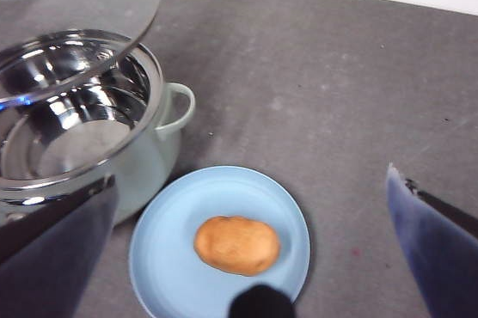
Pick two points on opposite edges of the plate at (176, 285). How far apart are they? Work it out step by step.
True size: about 20.1 cm
Edge pixels: (131, 241), (309, 241)
Size in pixels = 309 - 131 = 178 px
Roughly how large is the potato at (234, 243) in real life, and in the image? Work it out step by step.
True size: about 9.0 cm
Edge pixels: (196, 234), (278, 255)
Size in pixels = sqrt((278 - 196)^2 + (255 - 234)^2) = 85 px
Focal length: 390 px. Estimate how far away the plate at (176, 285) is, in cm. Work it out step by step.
Depth = focal length * true size / size in pixels = 390 * 20.1 / 178 = 44.0 cm
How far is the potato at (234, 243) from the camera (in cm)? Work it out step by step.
Depth = focal length * true size / size in pixels = 390 * 9.0 / 85 = 41.3 cm
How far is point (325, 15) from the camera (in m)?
0.748
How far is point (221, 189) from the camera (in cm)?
49.9
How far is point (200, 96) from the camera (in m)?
0.614
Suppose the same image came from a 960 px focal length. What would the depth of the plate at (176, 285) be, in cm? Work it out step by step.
Depth = focal length * true size / size in pixels = 960 * 20.1 / 178 = 108.4 cm
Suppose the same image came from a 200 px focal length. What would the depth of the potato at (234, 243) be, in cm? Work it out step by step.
Depth = focal length * true size / size in pixels = 200 * 9.0 / 85 = 21.2 cm
